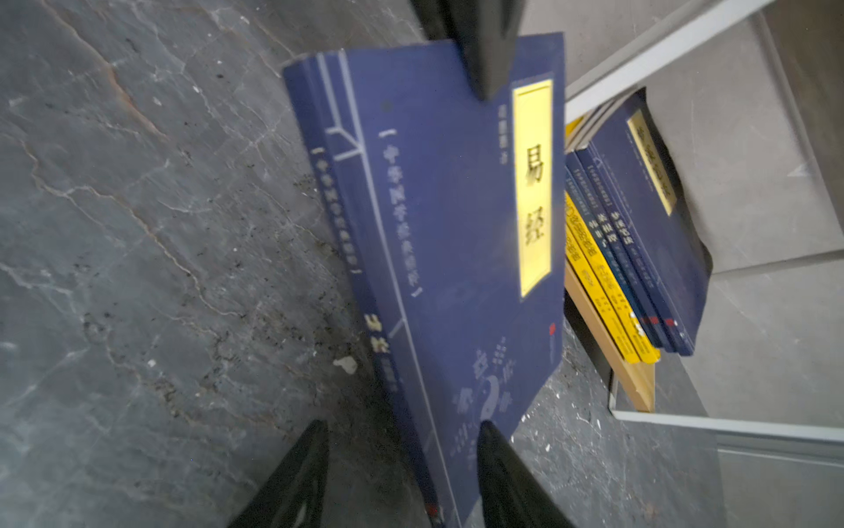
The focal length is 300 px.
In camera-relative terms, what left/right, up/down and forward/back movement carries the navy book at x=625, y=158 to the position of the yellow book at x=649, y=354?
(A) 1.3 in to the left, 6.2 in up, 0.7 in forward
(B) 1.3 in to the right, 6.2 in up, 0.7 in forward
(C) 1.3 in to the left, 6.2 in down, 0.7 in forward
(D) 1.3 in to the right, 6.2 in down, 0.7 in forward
D
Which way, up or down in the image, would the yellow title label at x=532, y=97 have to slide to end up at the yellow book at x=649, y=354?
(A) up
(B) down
B
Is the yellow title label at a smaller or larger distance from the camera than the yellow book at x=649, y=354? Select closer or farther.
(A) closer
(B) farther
A
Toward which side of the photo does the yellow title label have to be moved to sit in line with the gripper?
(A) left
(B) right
A
